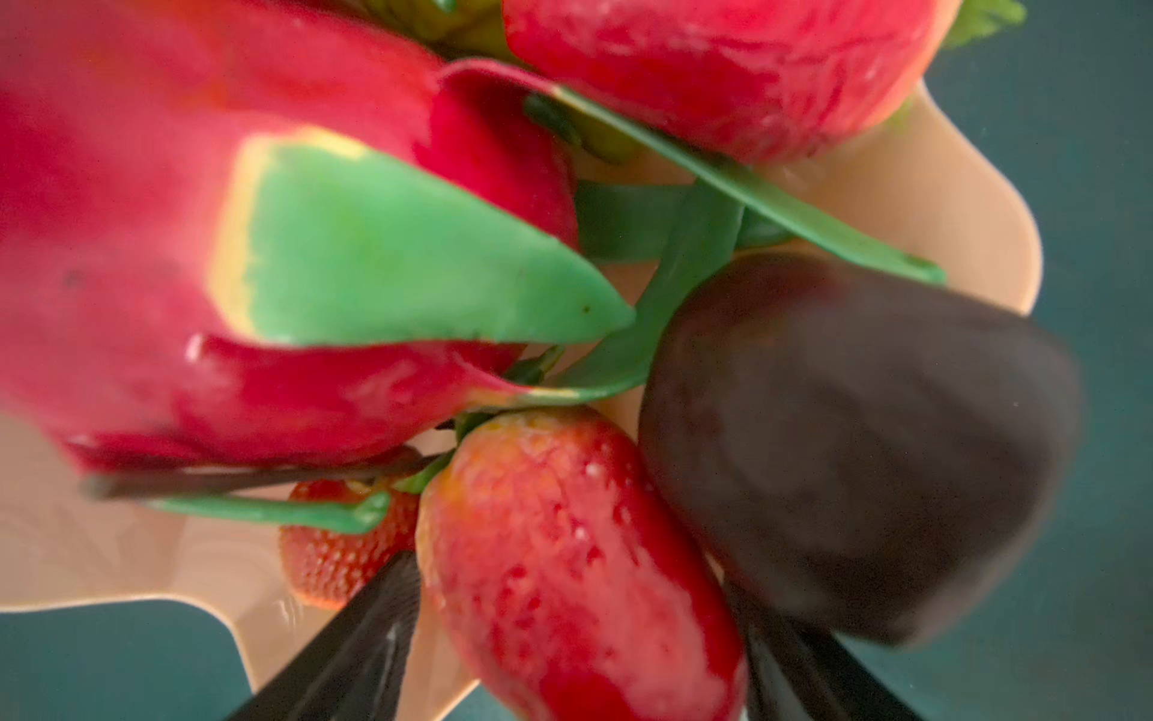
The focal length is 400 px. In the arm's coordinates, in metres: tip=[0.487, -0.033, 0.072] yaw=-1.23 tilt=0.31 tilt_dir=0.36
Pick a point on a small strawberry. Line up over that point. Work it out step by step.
Small strawberry: at (330, 562)
Where the gripper would land: (568, 585)
Gap right in the picture ≈ -0.056 m
Gap up in the picture ≈ 0.005 m
Picture right, in the arm's axes = (cos(yaw), sin(yaw)) = (cos(-1.23), sin(-1.23)) = (0.334, -0.942)
Picture up, in the arm's axes = (-sin(yaw), cos(yaw)) = (0.942, 0.334)
Move = gap right × picture right + gap up × picture up = -0.056 × (0.334, -0.942) + 0.005 × (0.942, 0.334) = (-0.014, 0.054) m
Goal = tip + move = (0.487, -0.033) + (-0.014, 0.054) = (0.473, 0.021) m
Distance to move = √((-0.014)² + 0.054²) = 0.056 m
Lined up already (within 0.02 m)? 0.056 ≥ 0.02, so no
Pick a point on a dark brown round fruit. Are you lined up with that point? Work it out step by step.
Dark brown round fruit: at (862, 437)
Where the gripper would land: (568, 585)
Gap right in the picture ≈ 0.038 m
Gap up in the picture ≈ 0.046 m
Picture right, in the arm's axes = (cos(yaw), sin(yaw)) = (cos(-1.23), sin(-1.23)) = (0.334, -0.942)
Picture up, in the arm's axes = (-sin(yaw), cos(yaw)) = (0.942, 0.334)
Move = gap right × picture right + gap up × picture up = 0.038 × (0.334, -0.942) + 0.046 × (0.942, 0.334) = (0.056, -0.020) m
Goal = tip + move = (0.487, -0.033) + (0.056, -0.020) = (0.543, -0.053) m
Distance to move = √(0.056² + (-0.020)²) = 0.059 m
Lined up (within 0.02 m)? 0.059 ≥ 0.02, so no
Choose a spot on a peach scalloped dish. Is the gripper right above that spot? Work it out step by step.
Peach scalloped dish: at (904, 206)
Where the gripper would land: (568, 585)
Gap right in the picture ≈ 0.073 m
Gap up in the picture ≈ 0.080 m
Picture right, in the arm's axes = (cos(yaw), sin(yaw)) = (cos(-1.23), sin(-1.23)) = (0.334, -0.942)
Picture up, in the arm's axes = (-sin(yaw), cos(yaw)) = (0.942, 0.334)
Move = gap right × picture right + gap up × picture up = 0.073 × (0.334, -0.942) + 0.080 × (0.942, 0.334) = (0.100, -0.042) m
Goal = tip + move = (0.487, -0.033) + (0.100, -0.042) = (0.587, -0.075) m
Distance to move = √(0.100² + (-0.042)²) = 0.108 m
Lined up (within 0.02 m)? 0.108 ≥ 0.02, so no
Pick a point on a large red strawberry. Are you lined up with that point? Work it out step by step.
Large red strawberry: at (561, 530)
Where the gripper would land: (568, 585)
Gap right in the picture ≈ -0.002 m
Gap up in the picture ≈ 0.022 m
Picture right, in the arm's axes = (cos(yaw), sin(yaw)) = (cos(-1.23), sin(-1.23)) = (0.334, -0.942)
Picture up, in the arm's axes = (-sin(yaw), cos(yaw)) = (0.942, 0.334)
Move = gap right × picture right + gap up × picture up = -0.002 × (0.334, -0.942) + 0.022 × (0.942, 0.334) = (0.020, 0.009) m
Goal = tip + move = (0.487, -0.033) + (0.020, 0.009) = (0.507, -0.024) m
Distance to move = √(0.020² + 0.009²) = 0.022 m
Lined up (within 0.02 m)? 0.022 ≥ 0.02, so no
